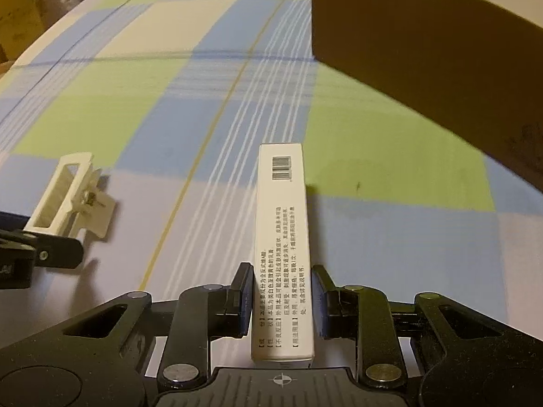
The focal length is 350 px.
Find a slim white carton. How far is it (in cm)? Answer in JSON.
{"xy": [282, 249], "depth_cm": 14.4}
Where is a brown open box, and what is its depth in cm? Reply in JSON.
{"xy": [458, 64], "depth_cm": 22.3}
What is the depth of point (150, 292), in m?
0.190
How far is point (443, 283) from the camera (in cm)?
18.6
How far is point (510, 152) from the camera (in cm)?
22.8
